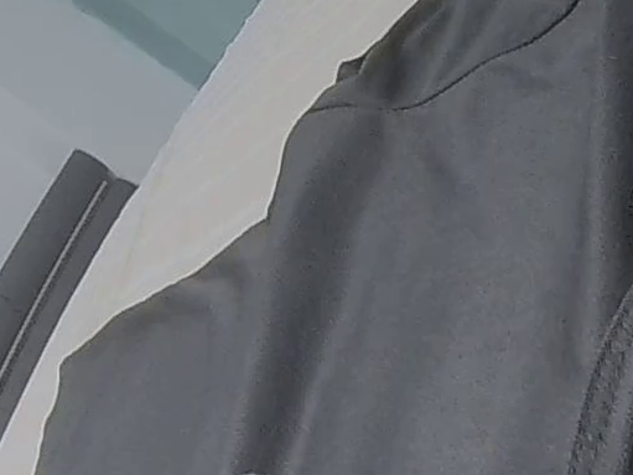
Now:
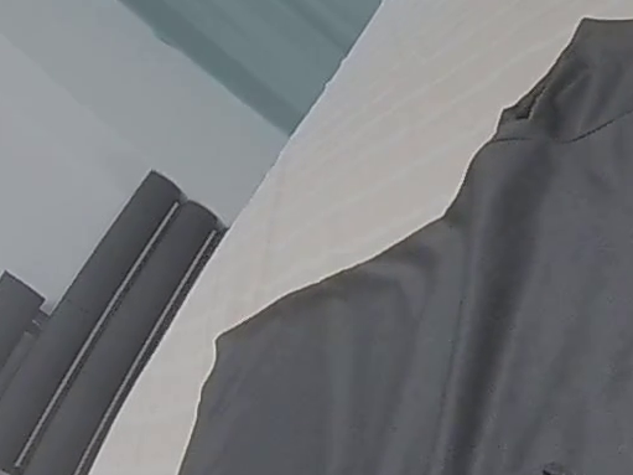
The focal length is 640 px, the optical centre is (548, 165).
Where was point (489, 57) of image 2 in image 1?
out of view
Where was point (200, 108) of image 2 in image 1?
[125, 80]
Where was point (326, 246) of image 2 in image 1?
[176, 246]
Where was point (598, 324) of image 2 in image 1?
[410, 439]
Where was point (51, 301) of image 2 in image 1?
out of view
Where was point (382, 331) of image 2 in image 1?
[186, 382]
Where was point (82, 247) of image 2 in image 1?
[7, 236]
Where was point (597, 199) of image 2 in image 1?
[435, 201]
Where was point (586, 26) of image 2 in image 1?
out of view
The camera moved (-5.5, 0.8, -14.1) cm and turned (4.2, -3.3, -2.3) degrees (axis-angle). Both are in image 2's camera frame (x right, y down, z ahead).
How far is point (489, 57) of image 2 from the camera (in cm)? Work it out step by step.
In image 1: out of view, so can't triangulate
Depth by eye ≈ 66.0 cm
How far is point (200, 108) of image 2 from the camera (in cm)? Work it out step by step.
In image 1: (125, 80)
Lens distortion: too large to triangulate
Depth by eye ≈ 243.8 cm
